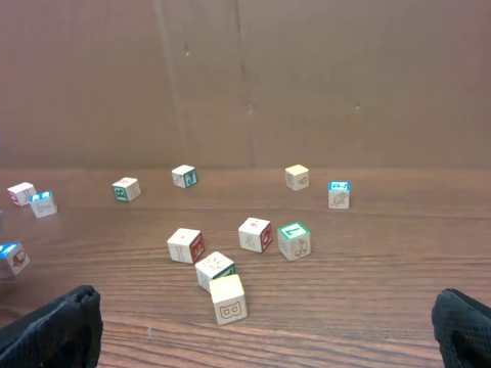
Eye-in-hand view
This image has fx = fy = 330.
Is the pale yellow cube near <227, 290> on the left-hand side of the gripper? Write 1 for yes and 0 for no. 1
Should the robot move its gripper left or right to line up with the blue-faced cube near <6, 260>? left
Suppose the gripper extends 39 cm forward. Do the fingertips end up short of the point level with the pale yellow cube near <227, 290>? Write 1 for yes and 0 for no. 0
